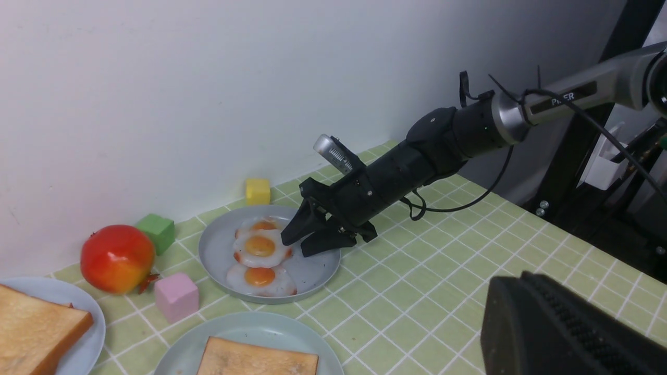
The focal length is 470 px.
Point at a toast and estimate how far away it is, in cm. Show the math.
Position in the image: (230, 358)
Edges: (202, 355), (317, 355)
Apparent size = 317 - 202 = 115 px
Real size ≈ 11.5 cm
Depth = focal length × real size / apparent size = 470 × 11.5 / 115 = 47.0 cm
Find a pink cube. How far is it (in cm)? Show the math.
Position in the image: (177, 292)
Edges: (167, 276), (186, 316)
Apparent size = √((186 - 167)² + (316 - 276)²) = 44 px
Real size ≈ 4.9 cm
Depth = focal length × real size / apparent size = 470 × 4.9 / 44 = 52.3 cm
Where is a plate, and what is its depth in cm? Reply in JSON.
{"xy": [260, 328], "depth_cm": 52.4}
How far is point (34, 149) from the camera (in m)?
0.48
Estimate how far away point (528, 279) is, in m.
0.11
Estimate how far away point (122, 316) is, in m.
0.52
